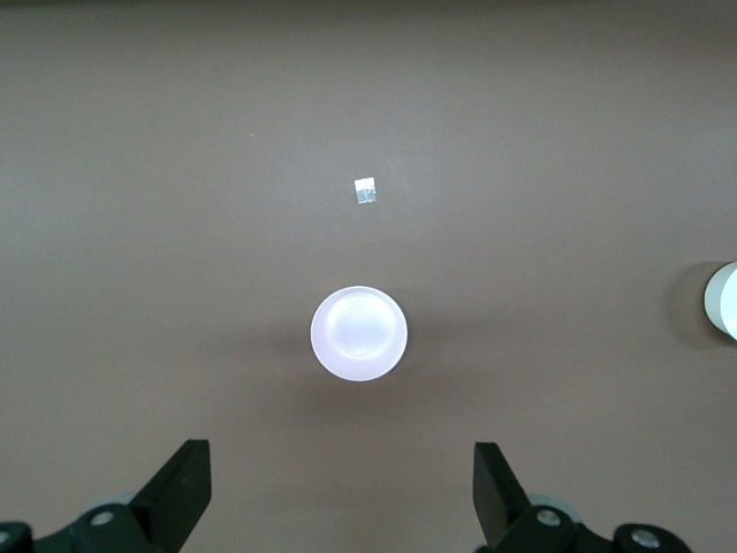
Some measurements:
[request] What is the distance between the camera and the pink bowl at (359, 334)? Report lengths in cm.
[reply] around 59.3cm
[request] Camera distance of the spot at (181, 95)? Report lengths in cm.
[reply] around 56.4cm
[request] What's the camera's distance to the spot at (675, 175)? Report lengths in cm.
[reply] around 57.2cm
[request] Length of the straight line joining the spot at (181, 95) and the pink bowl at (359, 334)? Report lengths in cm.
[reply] around 38.3cm
